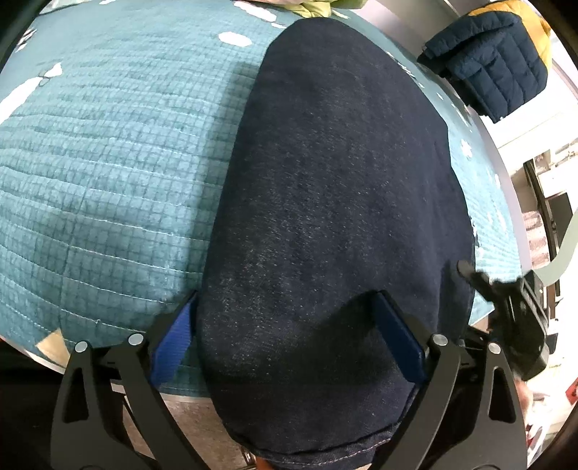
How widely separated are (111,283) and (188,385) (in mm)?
66

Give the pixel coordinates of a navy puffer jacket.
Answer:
(495,62)

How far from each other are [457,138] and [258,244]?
2.197 ft

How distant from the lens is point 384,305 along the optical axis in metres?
0.10

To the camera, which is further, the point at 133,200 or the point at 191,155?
the point at 191,155

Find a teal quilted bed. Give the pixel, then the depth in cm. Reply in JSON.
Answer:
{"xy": [108, 162], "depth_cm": 9.5}

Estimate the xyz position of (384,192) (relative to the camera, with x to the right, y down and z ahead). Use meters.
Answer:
(0.054, -0.024, 0.118)

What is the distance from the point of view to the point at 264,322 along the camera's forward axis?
0.293 feet

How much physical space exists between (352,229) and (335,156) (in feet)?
0.13

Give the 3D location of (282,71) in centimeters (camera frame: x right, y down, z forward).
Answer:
(-0.5, -10.6, 11.6)

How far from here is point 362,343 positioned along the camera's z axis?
0.10m

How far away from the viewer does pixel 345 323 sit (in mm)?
101

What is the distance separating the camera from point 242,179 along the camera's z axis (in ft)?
0.33

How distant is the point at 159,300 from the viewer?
0.09 meters

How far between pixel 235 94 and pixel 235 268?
0.14 metres

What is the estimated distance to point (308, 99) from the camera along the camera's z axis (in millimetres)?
113

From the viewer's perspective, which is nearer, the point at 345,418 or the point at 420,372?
the point at 420,372

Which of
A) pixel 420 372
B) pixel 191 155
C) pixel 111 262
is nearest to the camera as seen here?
pixel 420 372

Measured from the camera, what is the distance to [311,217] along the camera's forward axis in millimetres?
104
